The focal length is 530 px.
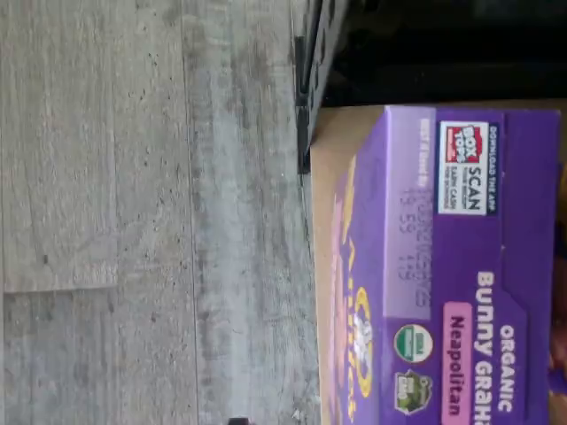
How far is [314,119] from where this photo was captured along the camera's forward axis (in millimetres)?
280

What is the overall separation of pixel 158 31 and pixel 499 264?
362mm

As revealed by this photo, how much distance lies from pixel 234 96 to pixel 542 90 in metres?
0.221

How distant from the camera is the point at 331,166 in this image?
0.345 metres

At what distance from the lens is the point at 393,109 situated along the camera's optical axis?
14.5cm

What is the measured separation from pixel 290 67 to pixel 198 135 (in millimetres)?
91

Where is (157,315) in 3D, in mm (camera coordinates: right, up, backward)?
(-102, -71, -406)

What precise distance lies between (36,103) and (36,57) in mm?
36

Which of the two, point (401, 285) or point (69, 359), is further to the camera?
point (69, 359)

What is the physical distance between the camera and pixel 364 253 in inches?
6.75

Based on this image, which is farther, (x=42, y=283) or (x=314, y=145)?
(x=42, y=283)

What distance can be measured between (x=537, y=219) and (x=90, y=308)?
1.136 ft

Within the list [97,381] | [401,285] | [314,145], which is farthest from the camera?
[97,381]

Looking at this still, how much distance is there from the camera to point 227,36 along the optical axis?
16.75 inches

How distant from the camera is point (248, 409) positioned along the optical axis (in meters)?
0.404

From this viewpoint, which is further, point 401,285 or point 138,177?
point 138,177

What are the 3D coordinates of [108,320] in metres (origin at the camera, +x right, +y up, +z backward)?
(-0.138, -0.074, -0.404)

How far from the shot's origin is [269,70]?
1.394ft

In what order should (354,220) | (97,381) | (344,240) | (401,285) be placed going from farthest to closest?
(97,381), (344,240), (354,220), (401,285)

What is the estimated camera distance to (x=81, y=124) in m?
0.415

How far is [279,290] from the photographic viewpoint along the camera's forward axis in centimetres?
41.2

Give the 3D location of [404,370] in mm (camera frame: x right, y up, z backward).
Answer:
(29, -39, -140)

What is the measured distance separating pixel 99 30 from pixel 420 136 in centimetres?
35.7
